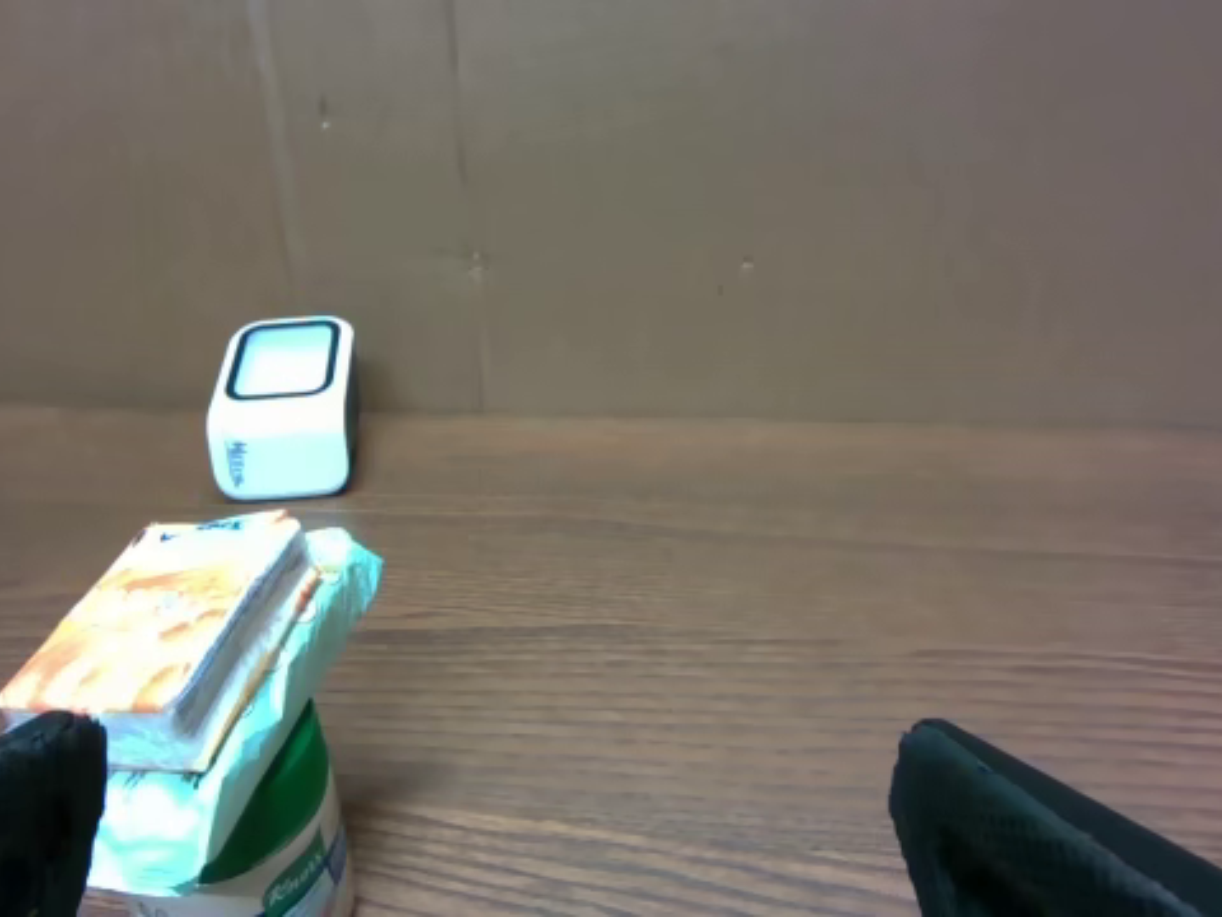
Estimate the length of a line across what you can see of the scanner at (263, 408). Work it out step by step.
True span ≈ 9.3 cm
Opposite edges: (210, 408), (355, 408)
Span in the image = 355 − 210 = 145 px
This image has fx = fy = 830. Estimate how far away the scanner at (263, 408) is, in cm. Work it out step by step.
Distance from the camera = focal length × true span ÷ span in the image = 830 × 9.3 ÷ 145 = 53.2 cm
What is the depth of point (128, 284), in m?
0.679
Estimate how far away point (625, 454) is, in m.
0.569
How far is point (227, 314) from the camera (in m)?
0.670
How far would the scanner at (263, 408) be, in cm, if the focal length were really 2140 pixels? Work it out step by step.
Distance from the camera = focal length × true span ÷ span in the image = 2140 × 9.3 ÷ 145 = 137.3 cm
